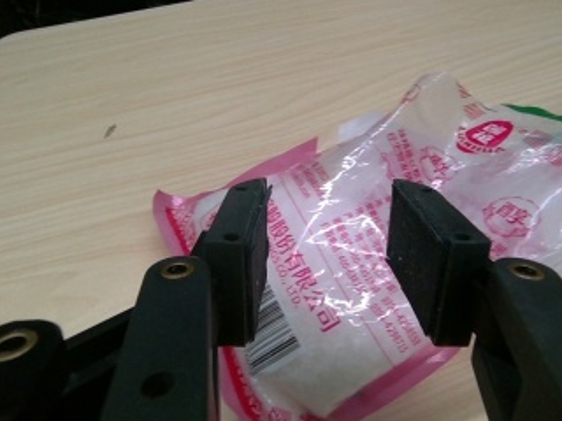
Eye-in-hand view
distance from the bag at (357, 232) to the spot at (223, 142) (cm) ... 15
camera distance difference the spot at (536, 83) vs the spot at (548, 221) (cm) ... 16
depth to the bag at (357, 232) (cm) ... 15
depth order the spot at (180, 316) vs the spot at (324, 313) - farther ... spot at (324, 313)
